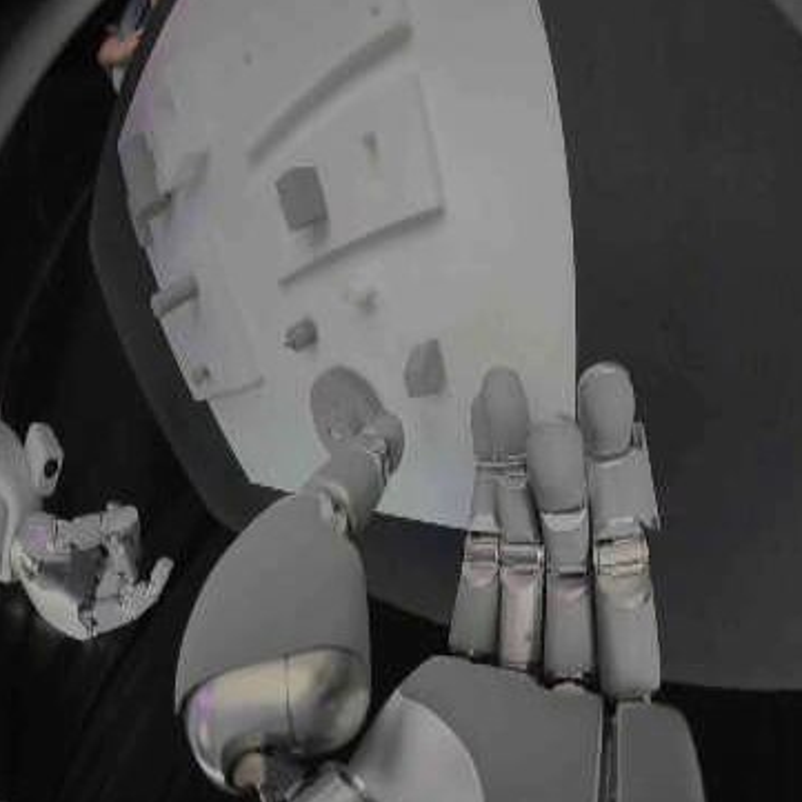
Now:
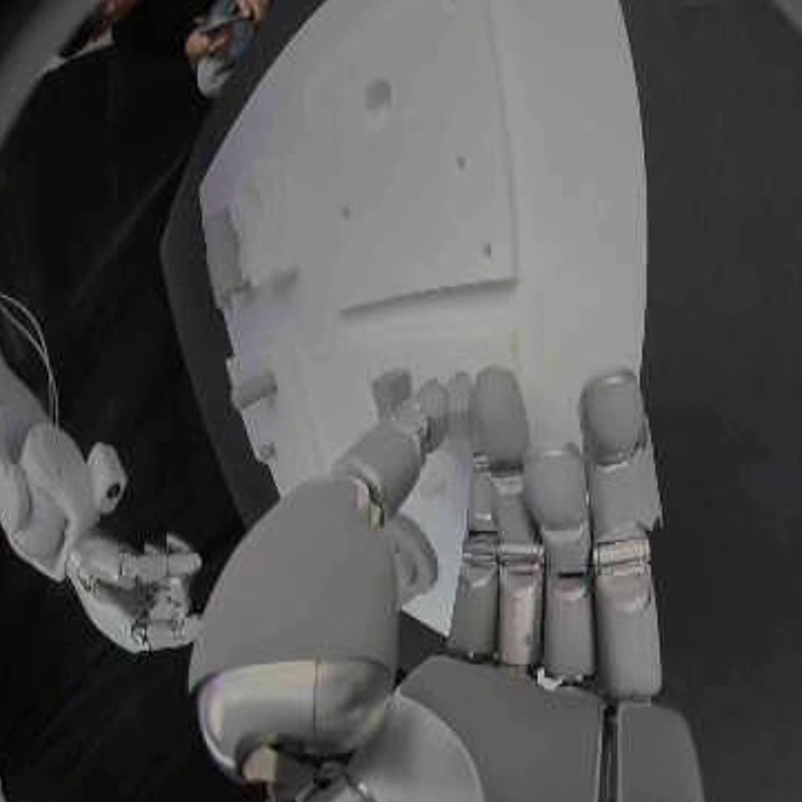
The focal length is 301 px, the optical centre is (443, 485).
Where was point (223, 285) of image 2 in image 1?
[141, 205]
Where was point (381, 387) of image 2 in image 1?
[286, 183]
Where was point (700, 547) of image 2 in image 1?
[682, 262]
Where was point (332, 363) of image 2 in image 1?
[247, 223]
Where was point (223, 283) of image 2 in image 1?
[141, 203]
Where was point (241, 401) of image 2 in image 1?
[161, 306]
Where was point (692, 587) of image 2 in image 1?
[685, 324]
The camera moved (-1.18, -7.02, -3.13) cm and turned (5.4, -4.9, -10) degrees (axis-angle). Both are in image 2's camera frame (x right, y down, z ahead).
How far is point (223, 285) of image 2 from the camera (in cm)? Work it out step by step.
Match in image 1: (141, 205)
Lens distortion: too large to triangulate
Depth by eye ≈ 19.2 cm
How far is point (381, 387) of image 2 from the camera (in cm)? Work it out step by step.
Match in image 1: (286, 183)
Lens distortion: too large to triangulate
Depth by eye ≈ 14.5 cm
